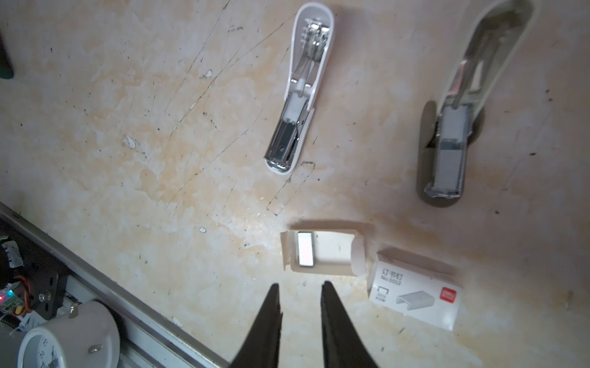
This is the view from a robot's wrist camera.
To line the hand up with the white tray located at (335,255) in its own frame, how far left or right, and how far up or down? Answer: 3.1 cm right; 3.9 cm down
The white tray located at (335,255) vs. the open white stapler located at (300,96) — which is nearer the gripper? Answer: the white tray
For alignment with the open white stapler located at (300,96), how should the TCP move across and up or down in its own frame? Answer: 0.3 cm right; 7.0 cm up
